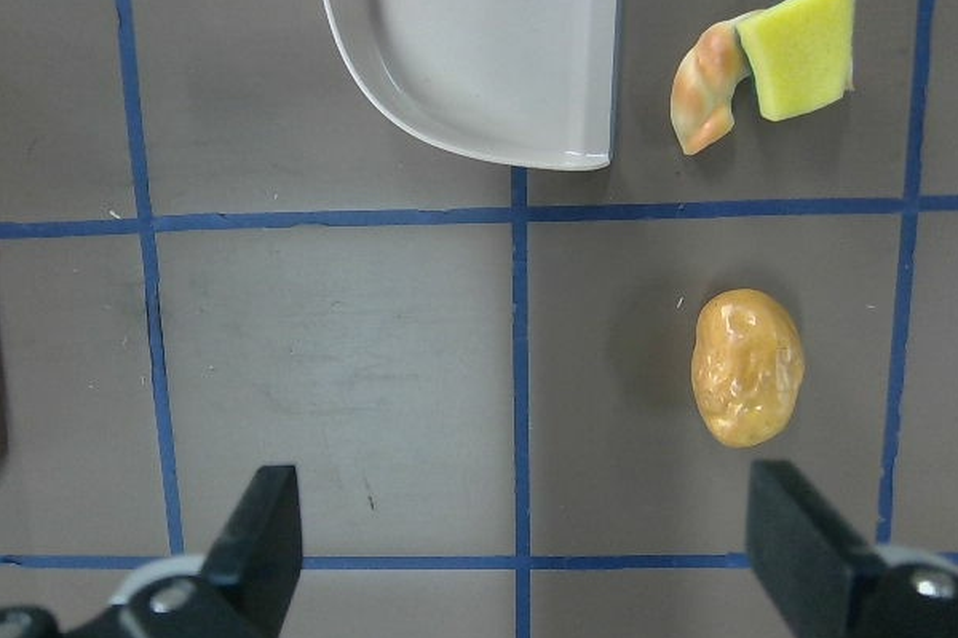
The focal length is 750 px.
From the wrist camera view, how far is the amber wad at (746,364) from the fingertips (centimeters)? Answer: Around 31.4 centimetres, I'd say.
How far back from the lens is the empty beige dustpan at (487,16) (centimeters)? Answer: 44.7 centimetres from the camera.
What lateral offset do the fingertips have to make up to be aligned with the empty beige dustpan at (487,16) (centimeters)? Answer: 0.8 centimetres to the left, more or less.
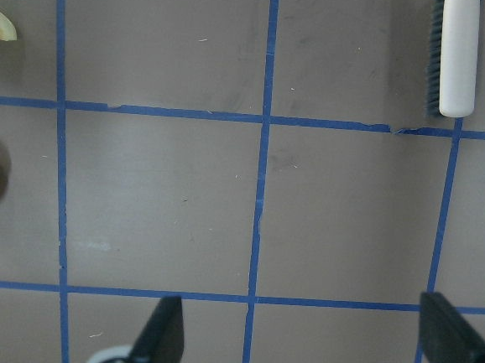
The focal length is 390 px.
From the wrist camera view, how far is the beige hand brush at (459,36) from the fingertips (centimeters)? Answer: Around 36.4 centimetres, I'd say.
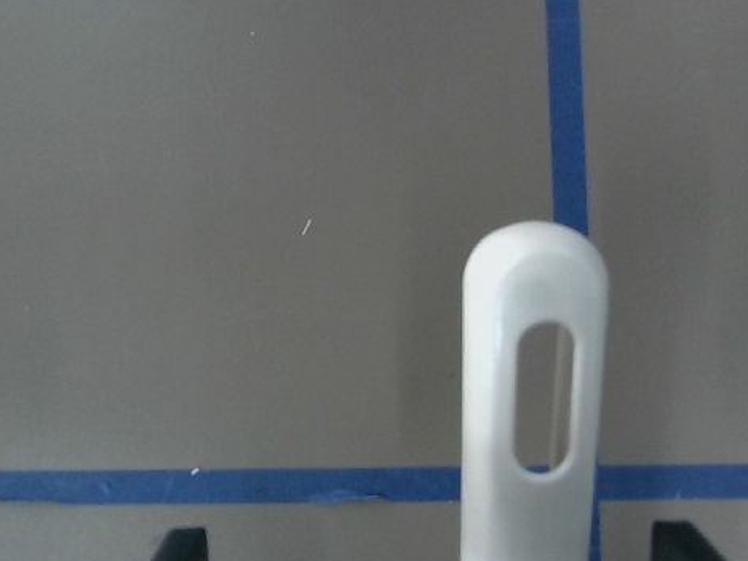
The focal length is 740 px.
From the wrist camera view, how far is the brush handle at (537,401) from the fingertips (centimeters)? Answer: Around 6.5 centimetres, I'd say.
